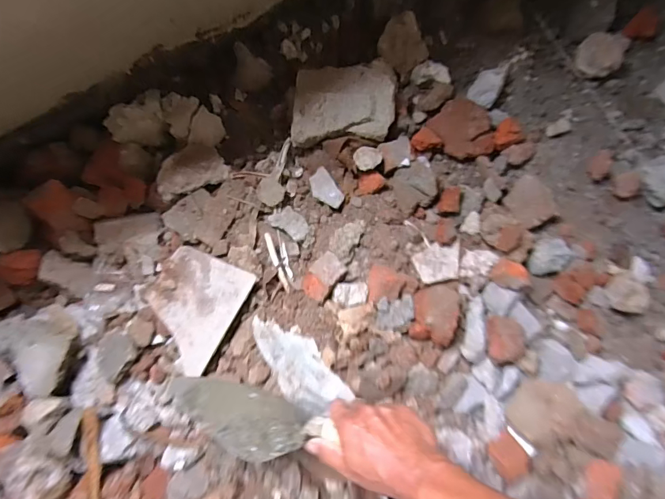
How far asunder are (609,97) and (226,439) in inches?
31.74

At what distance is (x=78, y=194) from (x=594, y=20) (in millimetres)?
887

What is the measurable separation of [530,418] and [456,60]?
58.4 cm

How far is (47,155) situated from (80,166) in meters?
0.047

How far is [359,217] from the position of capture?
669mm

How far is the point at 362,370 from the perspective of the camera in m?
0.597

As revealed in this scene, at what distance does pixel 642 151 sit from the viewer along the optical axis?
0.789 metres

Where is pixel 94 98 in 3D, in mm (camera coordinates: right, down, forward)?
(-355, -226, 646)

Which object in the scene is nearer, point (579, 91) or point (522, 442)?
point (522, 442)

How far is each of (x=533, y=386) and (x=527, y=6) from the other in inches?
24.26

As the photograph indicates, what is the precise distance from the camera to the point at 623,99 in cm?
75.5

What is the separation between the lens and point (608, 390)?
0.663 m

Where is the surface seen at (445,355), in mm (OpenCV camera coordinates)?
(172, 161, 658)

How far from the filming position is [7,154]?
0.632m

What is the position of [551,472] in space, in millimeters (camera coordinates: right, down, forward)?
(312, 318, 617)

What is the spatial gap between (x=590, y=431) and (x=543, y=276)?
23.2 cm

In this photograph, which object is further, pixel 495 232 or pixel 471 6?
pixel 471 6

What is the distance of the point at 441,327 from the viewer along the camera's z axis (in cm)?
61.1

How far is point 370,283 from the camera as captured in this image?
612 mm

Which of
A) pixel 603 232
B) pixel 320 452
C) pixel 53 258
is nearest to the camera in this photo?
pixel 320 452

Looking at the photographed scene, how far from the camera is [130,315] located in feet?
2.082

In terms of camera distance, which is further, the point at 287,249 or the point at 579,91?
the point at 579,91

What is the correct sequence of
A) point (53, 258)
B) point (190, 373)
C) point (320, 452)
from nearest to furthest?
1. point (320, 452)
2. point (190, 373)
3. point (53, 258)
